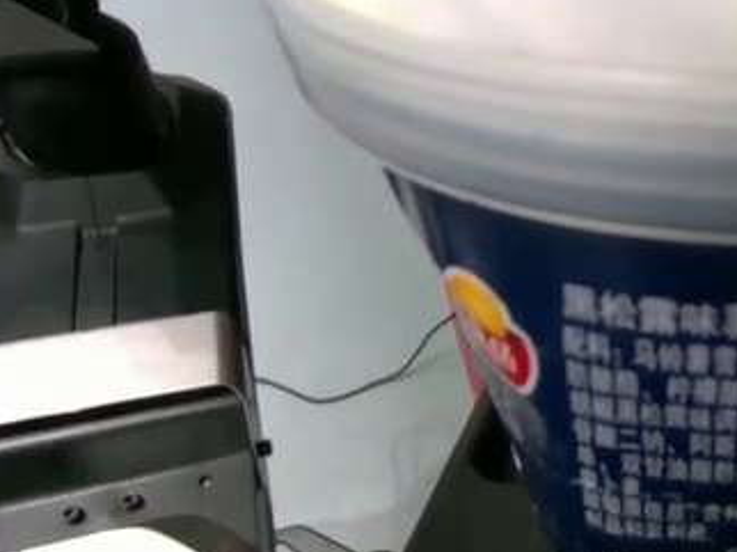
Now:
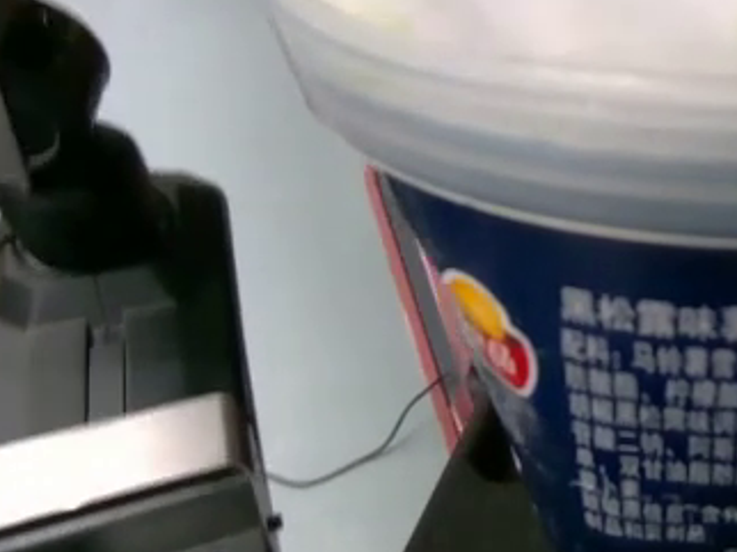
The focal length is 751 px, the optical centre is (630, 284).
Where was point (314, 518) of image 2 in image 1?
[326, 438]
